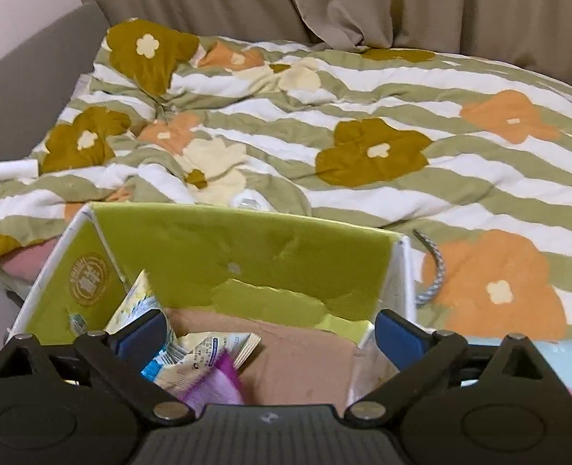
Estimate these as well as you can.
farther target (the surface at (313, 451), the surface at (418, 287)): the surface at (418, 287)
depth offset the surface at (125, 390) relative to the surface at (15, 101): -0.714m
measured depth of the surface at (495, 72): 0.778m
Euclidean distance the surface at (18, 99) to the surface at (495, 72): 1.529m
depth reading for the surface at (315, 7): 0.912m
